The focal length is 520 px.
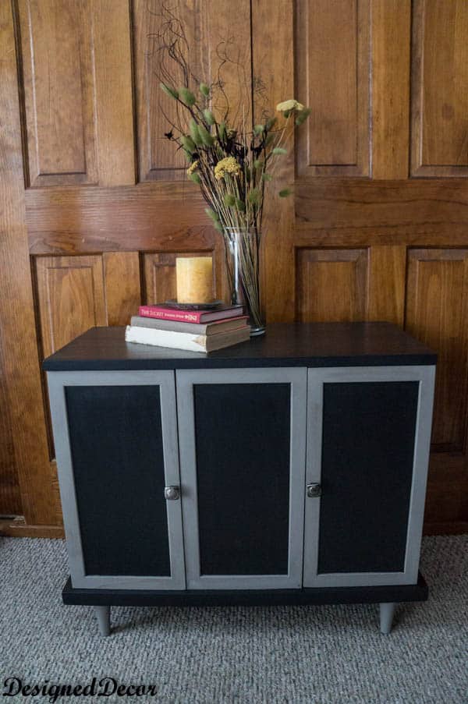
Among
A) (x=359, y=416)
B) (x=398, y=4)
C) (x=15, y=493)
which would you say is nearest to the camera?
(x=359, y=416)

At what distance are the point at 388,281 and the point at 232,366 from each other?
0.71 m

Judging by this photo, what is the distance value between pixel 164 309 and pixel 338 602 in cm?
83

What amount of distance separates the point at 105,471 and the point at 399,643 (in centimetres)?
85

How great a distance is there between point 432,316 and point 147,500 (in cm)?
104

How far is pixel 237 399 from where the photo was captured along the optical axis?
3.87 feet

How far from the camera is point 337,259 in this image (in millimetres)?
1608

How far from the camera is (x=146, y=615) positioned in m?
1.42

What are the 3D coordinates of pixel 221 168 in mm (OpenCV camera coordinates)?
(-31, -448, 1266)

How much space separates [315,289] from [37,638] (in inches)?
48.8

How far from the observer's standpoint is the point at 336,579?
4.17ft

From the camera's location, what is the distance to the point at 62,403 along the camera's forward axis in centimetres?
119

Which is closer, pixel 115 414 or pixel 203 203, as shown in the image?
pixel 115 414

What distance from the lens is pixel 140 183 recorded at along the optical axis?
157 centimetres

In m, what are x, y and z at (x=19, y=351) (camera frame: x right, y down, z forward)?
(-0.70, 0.00, 1.69)

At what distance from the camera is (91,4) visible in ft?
4.89

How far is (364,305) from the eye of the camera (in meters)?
1.64

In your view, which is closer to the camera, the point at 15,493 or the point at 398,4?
the point at 398,4

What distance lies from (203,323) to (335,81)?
86 centimetres

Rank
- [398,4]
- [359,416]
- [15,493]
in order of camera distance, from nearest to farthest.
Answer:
1. [359,416]
2. [398,4]
3. [15,493]

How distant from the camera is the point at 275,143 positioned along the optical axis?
152cm

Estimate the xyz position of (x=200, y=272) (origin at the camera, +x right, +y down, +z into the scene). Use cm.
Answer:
(-9, -20, 132)

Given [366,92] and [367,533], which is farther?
[366,92]
